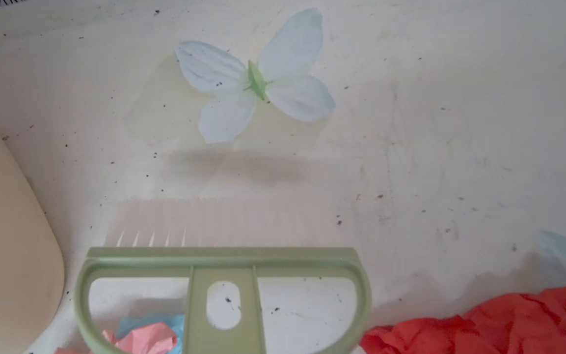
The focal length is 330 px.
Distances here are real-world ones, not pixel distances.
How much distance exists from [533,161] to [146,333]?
0.227m

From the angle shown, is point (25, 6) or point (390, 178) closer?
point (390, 178)

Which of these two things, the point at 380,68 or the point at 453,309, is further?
the point at 380,68

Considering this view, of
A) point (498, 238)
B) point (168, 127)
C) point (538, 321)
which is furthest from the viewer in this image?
point (168, 127)

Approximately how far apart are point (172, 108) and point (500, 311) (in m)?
0.211

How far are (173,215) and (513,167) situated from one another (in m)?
0.194

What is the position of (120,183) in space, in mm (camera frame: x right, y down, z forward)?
(-109, 4, 204)

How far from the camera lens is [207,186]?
0.668ft

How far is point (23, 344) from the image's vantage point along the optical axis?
15.7 centimetres

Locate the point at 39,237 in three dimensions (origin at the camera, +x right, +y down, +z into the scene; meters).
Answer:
(-0.138, 0.032, 0.163)

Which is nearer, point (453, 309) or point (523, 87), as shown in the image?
point (453, 309)

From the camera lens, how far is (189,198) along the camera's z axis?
201 mm

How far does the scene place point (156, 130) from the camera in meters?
0.218

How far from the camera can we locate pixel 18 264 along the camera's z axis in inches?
5.61

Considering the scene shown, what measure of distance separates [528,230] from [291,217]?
12.1 cm

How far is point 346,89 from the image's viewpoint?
0.226m

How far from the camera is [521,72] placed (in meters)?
0.228

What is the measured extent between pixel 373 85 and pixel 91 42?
0.210 m

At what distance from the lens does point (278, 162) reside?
20.9 cm

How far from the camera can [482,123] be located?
0.711 feet

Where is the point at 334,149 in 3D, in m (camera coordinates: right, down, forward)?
(0.029, -0.014, 0.212)

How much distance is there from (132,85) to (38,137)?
0.078 metres

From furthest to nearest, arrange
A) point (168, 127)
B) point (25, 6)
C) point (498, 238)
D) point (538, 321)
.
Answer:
point (25, 6)
point (168, 127)
point (498, 238)
point (538, 321)
